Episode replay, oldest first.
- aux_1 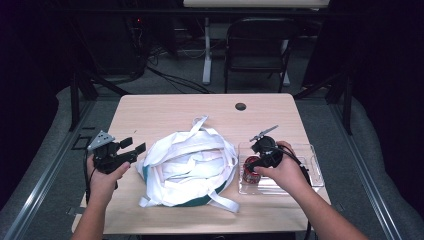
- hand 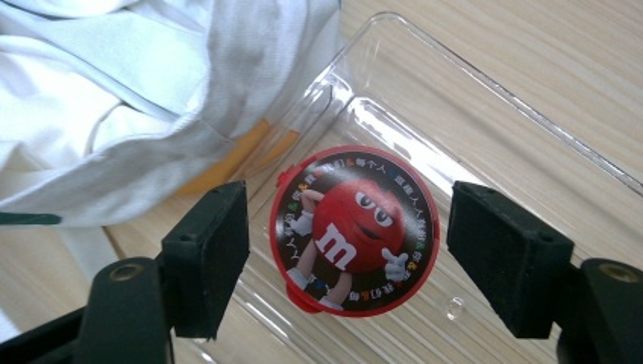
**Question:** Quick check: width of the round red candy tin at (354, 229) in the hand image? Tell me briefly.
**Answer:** Around 2.4 inches, I'd say.

